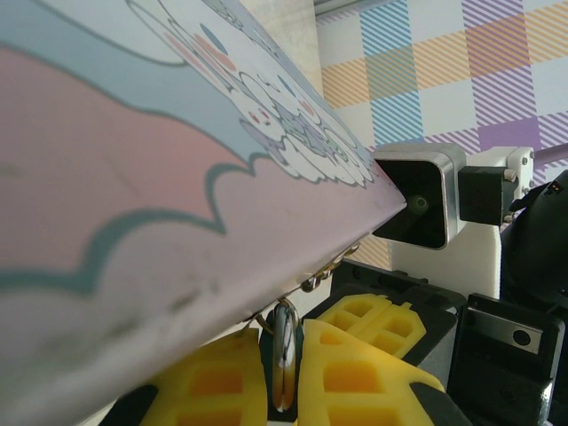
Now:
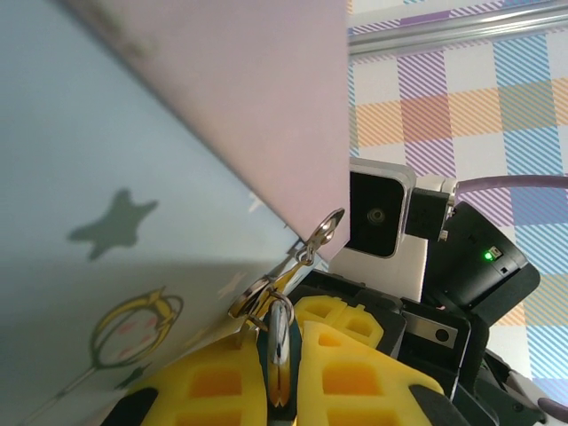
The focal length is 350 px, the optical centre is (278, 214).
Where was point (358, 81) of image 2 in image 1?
[414, 15]
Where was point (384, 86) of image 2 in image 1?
[445, 17]
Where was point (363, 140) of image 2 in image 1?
[423, 81]
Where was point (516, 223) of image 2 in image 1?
out of view
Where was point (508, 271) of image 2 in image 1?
out of view
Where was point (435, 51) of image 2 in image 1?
out of view
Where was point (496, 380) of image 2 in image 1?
out of view
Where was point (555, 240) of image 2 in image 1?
out of view
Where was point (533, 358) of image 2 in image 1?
out of view
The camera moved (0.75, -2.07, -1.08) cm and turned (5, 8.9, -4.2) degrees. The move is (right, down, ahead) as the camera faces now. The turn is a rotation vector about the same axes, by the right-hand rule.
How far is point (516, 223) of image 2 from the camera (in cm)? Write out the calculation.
In image 1: out of view, so can't triangulate
Depth ≈ 62.4 cm
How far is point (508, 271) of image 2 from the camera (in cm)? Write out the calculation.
In image 1: out of view, so can't triangulate
Depth ≈ 21.8 cm
